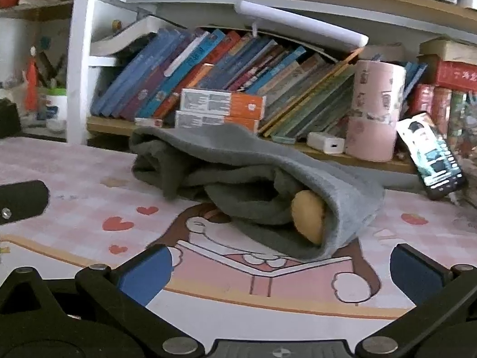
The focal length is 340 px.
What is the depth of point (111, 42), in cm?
55.9
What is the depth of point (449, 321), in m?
0.063
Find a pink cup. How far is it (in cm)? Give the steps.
Location: (375, 111)
Edge pixels: (368, 160), (382, 61)
Span in the image = sqrt((382 - 368)**2 + (160 - 61)**2) = 100 px
Actual span ~ 16.2 cm
Depth = focal length * actual span / span in the image = 340 * 16.2 / 100 = 55.1 cm
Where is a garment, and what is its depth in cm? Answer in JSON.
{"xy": [245, 177], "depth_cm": 33.3}
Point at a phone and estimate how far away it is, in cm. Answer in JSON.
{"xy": [432, 157], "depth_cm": 53.7}
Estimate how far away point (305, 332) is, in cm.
20.5
